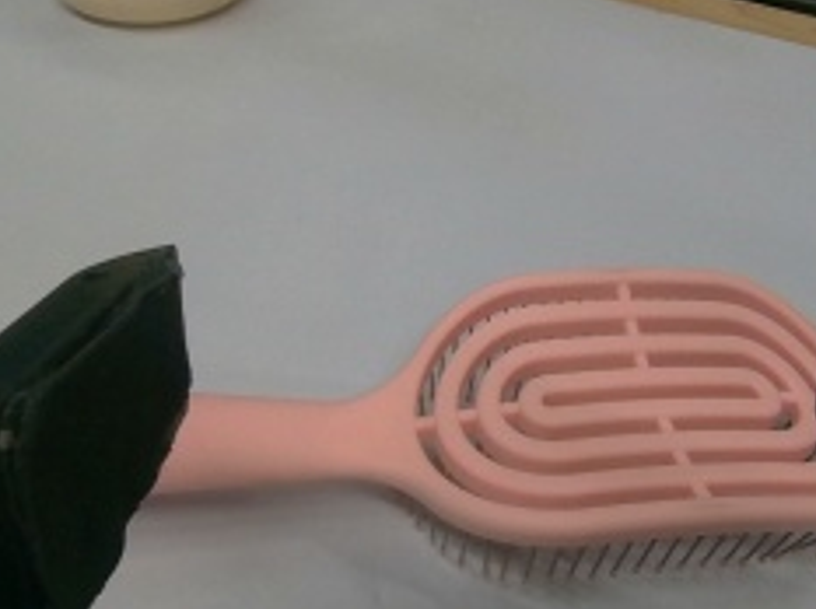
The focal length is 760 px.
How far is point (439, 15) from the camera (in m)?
0.40
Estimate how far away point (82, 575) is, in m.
0.07
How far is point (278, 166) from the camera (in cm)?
29.3
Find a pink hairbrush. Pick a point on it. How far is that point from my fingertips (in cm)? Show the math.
Where the fingertips would meet: pixel (486, 291), depth ≈ 11.2 cm
Pink hairbrush: pixel (593, 428), depth ≈ 17.2 cm
Ahead = object depth - fingertip depth = 17.2 - 11.2 = 6.0 cm
Right of the fingertips ≈ 2.9 cm
Down from the fingertips ≈ 3.5 cm
Straight-line distance = √(ahead² + right² + down²) = √(6.0² + 2.9² + 3.5²) = 7.5 cm
